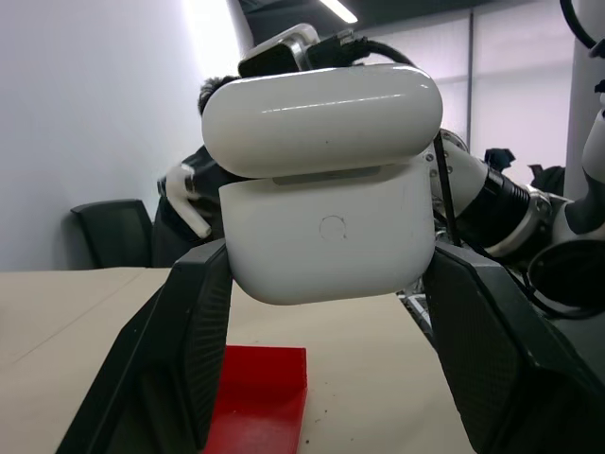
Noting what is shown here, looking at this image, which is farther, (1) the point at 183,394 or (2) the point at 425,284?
(2) the point at 425,284

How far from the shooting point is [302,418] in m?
0.28

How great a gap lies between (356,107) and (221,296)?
0.166 feet

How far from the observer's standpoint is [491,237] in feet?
0.95

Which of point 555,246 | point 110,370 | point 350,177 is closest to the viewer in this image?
point 110,370

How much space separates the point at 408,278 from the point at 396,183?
0.073 ft

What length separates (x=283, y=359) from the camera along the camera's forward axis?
28.7 cm

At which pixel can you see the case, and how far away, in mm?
(327,194), 85 mm

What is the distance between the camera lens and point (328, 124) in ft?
0.24

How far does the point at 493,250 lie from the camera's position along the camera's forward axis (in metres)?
0.29

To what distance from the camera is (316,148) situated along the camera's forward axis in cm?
7.6

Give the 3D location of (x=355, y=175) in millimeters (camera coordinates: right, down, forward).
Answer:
(13, -12, 85)

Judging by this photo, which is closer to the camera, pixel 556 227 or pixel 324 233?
pixel 324 233

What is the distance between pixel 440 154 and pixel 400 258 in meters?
0.18

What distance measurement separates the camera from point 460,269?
0.249 ft

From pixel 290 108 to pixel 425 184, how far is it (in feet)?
0.12

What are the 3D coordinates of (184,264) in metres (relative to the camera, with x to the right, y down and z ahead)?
(-0.025, 0.008, 0.081)

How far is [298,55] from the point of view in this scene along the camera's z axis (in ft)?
0.66
